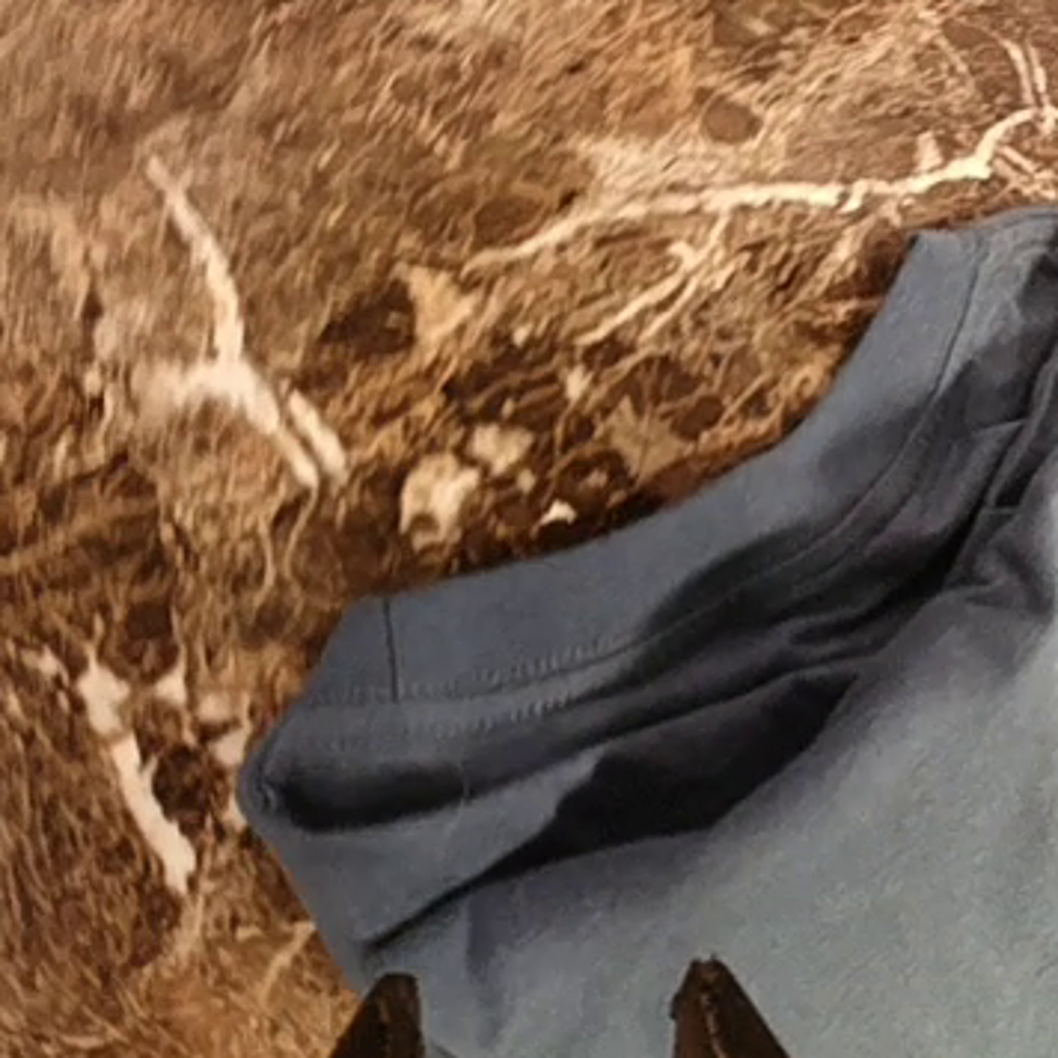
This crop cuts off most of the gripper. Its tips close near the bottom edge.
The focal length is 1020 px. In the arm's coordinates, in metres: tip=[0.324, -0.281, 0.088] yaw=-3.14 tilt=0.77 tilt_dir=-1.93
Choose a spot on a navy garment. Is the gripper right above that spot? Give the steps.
Navy garment: pixel (1014, 720)
Spot straight below the gripper: (443, 937)
Offset right in the picture: about 0.083 m
Offset up in the picture: about 0.029 m
Picture right, in the arm's axes = (cos(yaw), sin(yaw)) = (cos(-3.14), sin(-3.14)) = (-1.000, -0.002)
Picture up, in the arm's axes = (-sin(yaw), cos(yaw)) = (0.002, -1.000)
Move = offset right * picture right + offset up * picture up = 0.083 * (-1.000, -0.002) + 0.029 * (0.002, -1.000) = (-0.083, -0.029) m
New position = tip + move = (0.324, -0.281) + (-0.083, -0.029) = (0.241, -0.310) m
Distance to move = sqrt((-0.083)^2 + (-0.029)^2) = 0.088 m
Lined up (within 0.02 m)? 0.088 >= 0.02, so no
